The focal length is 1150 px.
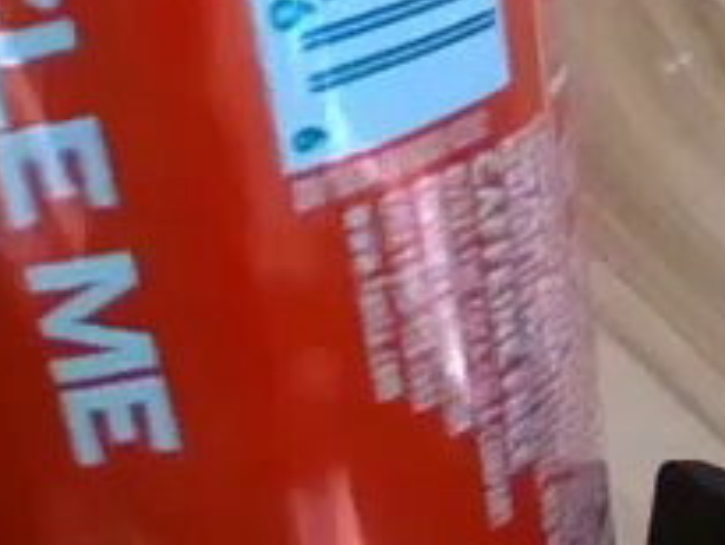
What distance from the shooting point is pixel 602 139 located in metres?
0.132

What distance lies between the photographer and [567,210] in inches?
3.32

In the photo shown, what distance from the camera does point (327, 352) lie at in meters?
0.071

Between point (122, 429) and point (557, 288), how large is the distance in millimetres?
32

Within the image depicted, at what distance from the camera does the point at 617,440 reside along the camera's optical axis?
0.145 meters

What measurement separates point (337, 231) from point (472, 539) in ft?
0.083

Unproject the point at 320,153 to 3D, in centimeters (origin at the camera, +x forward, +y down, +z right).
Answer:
(6.8, -0.7, -0.3)

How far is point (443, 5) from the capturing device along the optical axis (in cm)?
7.0

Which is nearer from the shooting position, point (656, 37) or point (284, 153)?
point (284, 153)

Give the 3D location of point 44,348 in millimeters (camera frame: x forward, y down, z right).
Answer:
(66, 5, -19)

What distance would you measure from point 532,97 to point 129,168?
0.091ft

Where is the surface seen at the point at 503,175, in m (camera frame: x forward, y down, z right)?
(0.076, -0.006, 0.009)

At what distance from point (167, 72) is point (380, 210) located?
0.016 metres

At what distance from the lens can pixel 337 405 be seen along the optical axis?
0.072 meters

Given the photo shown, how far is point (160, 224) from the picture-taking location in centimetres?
6.5

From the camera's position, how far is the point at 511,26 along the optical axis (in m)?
0.074

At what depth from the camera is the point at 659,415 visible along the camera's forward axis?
0.144 metres

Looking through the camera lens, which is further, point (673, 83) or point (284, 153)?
point (673, 83)

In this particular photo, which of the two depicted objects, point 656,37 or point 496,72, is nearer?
point 496,72

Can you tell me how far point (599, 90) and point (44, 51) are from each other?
8.1 cm
